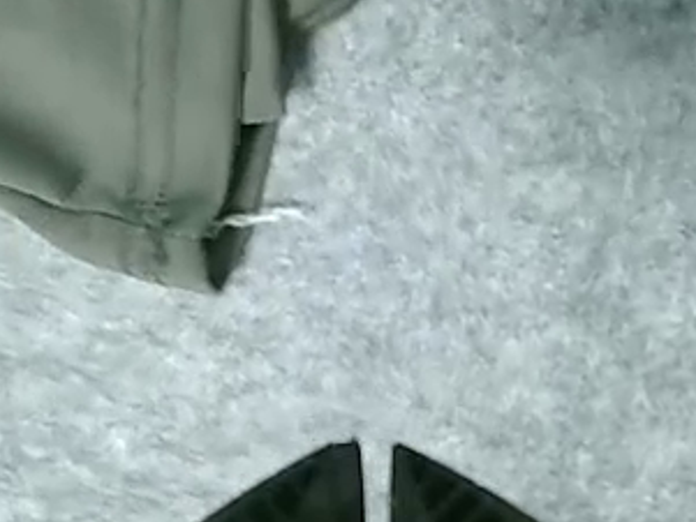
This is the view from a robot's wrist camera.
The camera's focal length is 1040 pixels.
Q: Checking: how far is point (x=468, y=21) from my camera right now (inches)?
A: I'd estimate 8 inches.
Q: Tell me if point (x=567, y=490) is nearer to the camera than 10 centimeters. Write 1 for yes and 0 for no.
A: 0
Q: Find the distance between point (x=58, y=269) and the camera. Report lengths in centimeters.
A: Looks like 24 centimeters.
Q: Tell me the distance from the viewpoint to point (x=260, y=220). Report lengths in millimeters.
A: Roughly 219 millimeters from the viewpoint.
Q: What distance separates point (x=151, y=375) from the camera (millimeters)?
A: 238 millimeters, roughly.
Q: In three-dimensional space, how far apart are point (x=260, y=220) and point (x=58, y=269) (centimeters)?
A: About 5 centimeters.
